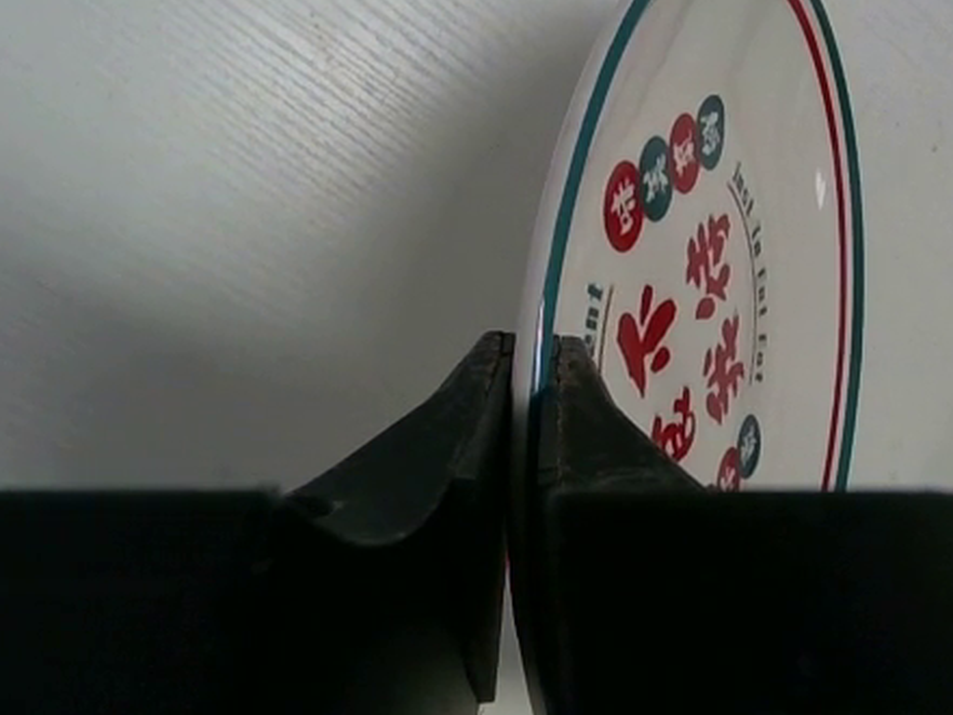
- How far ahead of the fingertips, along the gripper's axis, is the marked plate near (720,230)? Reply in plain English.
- Estimated 1.9 inches.
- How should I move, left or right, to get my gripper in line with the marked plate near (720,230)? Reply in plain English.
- Should be right.
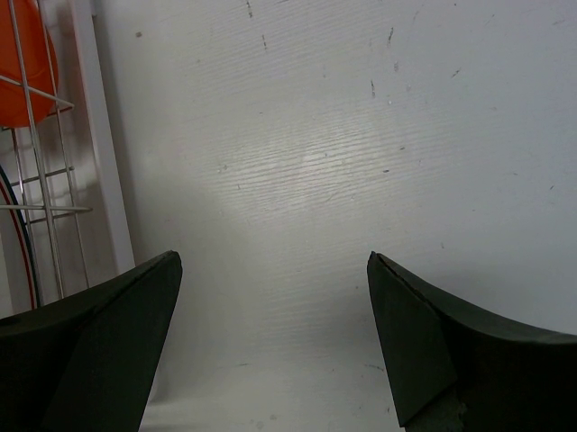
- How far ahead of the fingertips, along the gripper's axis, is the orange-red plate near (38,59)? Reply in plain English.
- Estimated 7.2 inches.
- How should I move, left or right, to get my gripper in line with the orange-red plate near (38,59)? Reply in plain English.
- Should be left.
